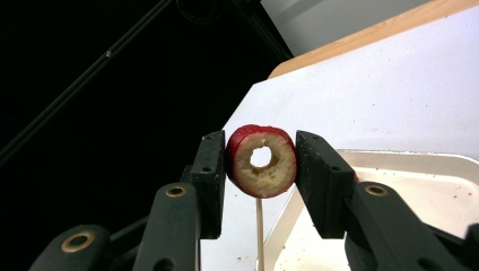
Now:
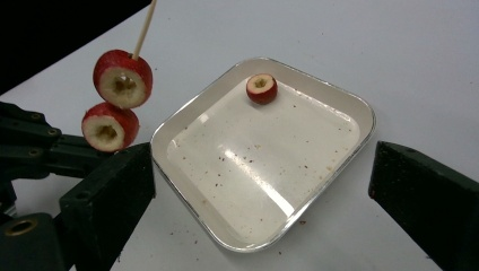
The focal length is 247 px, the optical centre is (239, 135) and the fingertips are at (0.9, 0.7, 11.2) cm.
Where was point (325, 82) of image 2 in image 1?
[406, 152]
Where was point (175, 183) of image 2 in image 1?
out of view
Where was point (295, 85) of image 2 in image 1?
[373, 164]
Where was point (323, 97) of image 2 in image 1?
[412, 167]
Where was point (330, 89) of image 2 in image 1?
[415, 157]
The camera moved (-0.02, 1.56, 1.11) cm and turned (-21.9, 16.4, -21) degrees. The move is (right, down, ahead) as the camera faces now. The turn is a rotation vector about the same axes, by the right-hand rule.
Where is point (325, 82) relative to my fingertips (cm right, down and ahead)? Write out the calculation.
Match in image 1: (406, 152)
Lens distortion: small
With the camera's turn undone = (406, 152) rotated by (21.9, -16.4, 21) degrees = (321, 102)
Parallax in y = 102 − 82 = 20 px
Pixels from centre = 102 − 135 = -33 px
Depth = (focal length × move down − pixels from centre × move ahead) ÷ parallax = (247 × 1.56 − (-33) × 1.11) ÷ 20 = (385.32 − (-36.63)) ÷ 20 = 421.95 ÷ 20 = 21.1 cm
Right of the camera ≈ 7.5 cm
Down from the camera ≈ -4.5 cm
From the fingertips = (right, down, depth) − fingertips = (7.5, -4.5, 21.1) − (0.9, 0.7, 11.2) = (6.6, -5.2, 9.9) cm
Between the fingers? no
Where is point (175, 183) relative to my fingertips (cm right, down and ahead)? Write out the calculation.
Match in image 1: out of view, so can't triangulate
Depth by eye ≈ 19.7 cm
Right of the camera = (x − centre x) × depth ÷ focal length = (175 − 239) × 19.7 ÷ 247 = -5.1 cm
Down from the camera = (y − centre y) × depth ÷ focal length = (183 − 135) × 19.7 ÷ 247 = 3.8 cm
From the fingertips = (right, down, depth) − fingertips = (-5.1, 3.8, 19.7) − (0.9, 0.7, 11.2) = (-6.0, 3.1, 8.5) cm
Between the fingers? no
